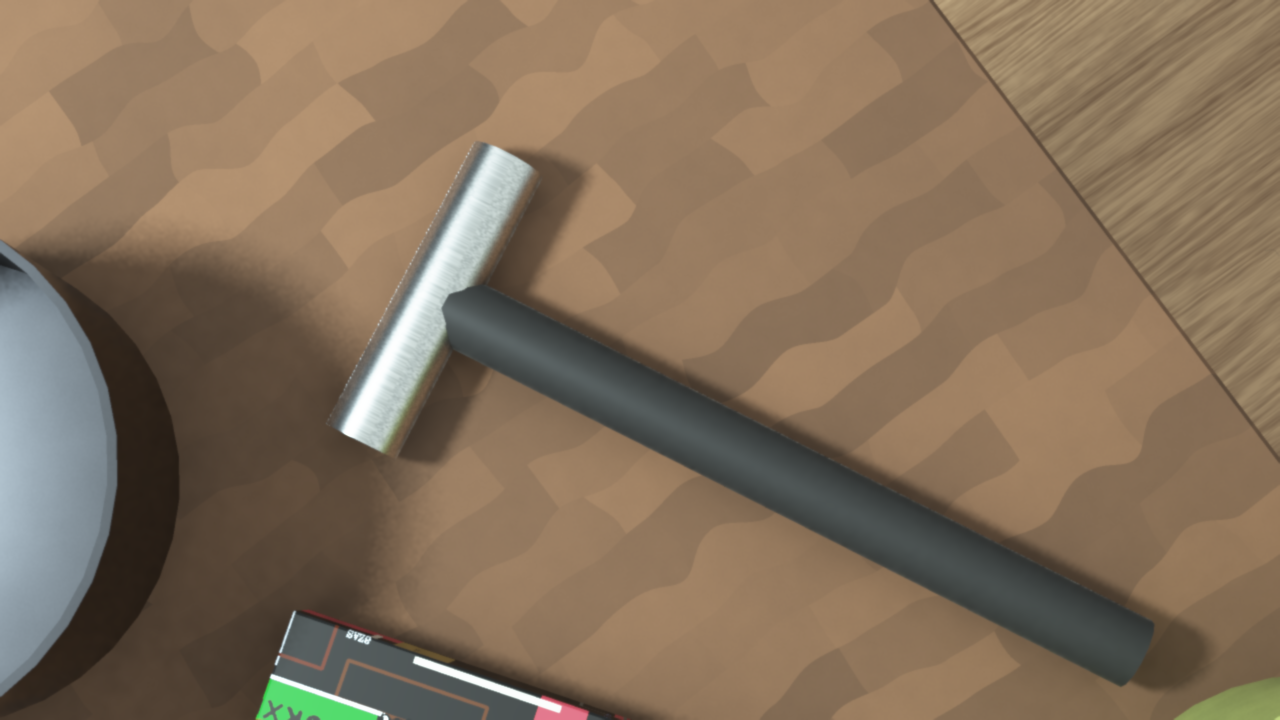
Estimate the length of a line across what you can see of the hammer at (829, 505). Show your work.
Physical span ≈ 28.0 cm
Edge pixels: (401, 280), (1138, 667)
Span in pixels = sqrt((1138 - 401)^2 + (667 - 280)^2) = 832 px
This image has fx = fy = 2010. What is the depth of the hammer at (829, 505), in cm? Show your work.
Depth = focal length * physical span / span in pixels = 2010 * 28.0 / 832 = 67.6 cm
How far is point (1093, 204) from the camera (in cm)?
159.9
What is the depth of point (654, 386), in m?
0.679
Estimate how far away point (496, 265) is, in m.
0.693
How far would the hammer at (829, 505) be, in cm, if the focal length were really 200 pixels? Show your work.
Depth = focal length * physical span / span in pixels = 200 * 28.0 / 832 = 6.7 cm
